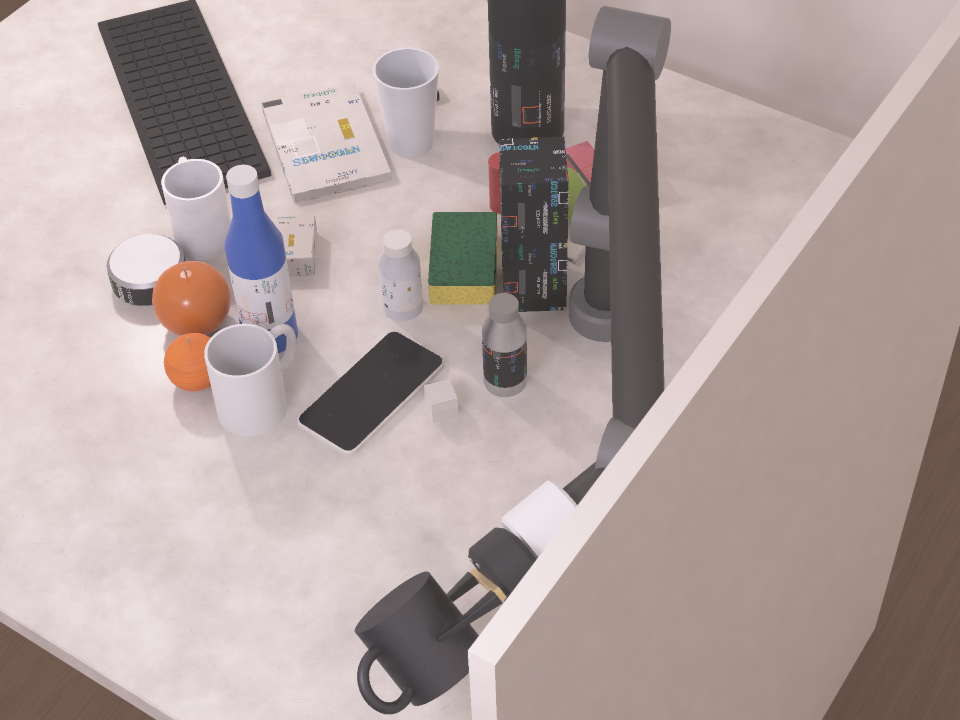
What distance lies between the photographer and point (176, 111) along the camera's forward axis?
2.024m

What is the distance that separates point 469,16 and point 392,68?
25.1cm

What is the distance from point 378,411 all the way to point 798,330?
512 mm

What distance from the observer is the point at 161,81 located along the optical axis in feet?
6.756

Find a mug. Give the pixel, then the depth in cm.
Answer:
[413, 644], 134.7 cm

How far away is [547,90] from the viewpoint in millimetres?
1914

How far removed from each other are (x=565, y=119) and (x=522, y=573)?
818 millimetres

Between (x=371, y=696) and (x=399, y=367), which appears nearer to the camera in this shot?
(x=371, y=696)

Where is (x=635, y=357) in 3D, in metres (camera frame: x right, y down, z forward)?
(0.134, -0.002, 1.430)

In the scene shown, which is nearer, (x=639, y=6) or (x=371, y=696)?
(x=371, y=696)

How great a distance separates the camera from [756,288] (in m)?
1.237

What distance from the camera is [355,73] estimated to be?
2086 millimetres

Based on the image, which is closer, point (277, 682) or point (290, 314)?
point (277, 682)

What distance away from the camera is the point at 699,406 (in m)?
1.194

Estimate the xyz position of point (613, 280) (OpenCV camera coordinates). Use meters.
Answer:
(0.118, -0.070, 1.472)

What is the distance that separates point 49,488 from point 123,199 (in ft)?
1.382

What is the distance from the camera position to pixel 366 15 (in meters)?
2.164

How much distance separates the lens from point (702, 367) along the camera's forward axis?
3.894 feet
